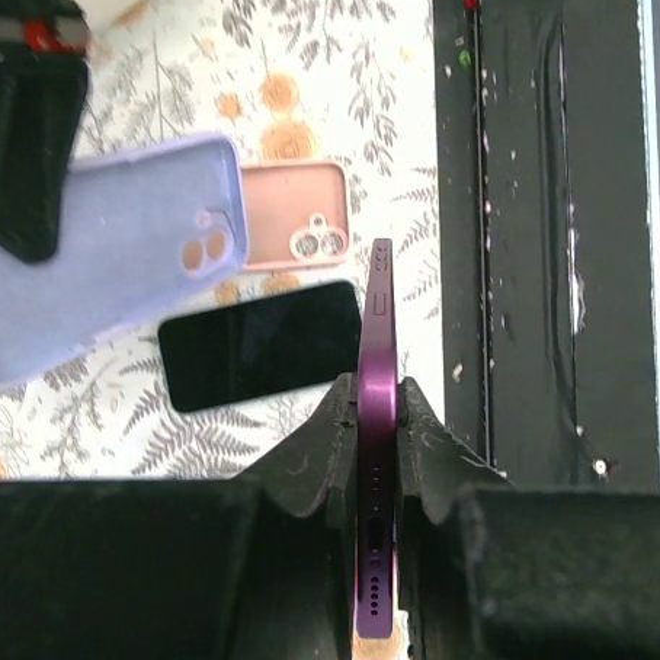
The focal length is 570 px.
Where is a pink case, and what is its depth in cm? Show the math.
Position in the image: (298, 214)
Endpoints: (293, 161), (297, 270)
Span in pixels = sqrt((297 - 293)^2 + (270 - 161)^2) = 109 px
Real span: about 8.0 cm
Distance from the camera = focal length * real span / span in pixels = 570 * 8.0 / 109 = 41.8 cm
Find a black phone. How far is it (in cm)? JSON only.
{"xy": [259, 345], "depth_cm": 40.0}
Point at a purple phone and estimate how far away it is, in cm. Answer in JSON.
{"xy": [378, 326], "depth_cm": 12.9}
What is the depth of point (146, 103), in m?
0.414
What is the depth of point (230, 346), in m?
0.400
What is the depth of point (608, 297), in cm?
41.0
